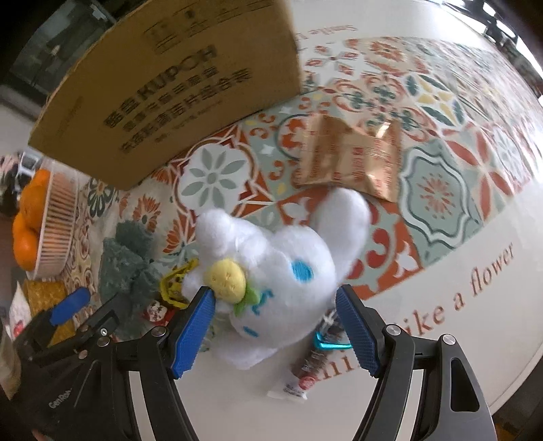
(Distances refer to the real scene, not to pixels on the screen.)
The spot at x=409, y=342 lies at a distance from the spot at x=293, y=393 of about 12.0 cm.
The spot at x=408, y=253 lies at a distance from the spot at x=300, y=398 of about 15.5 cm.
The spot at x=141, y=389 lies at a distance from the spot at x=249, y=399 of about 16.3 cm.
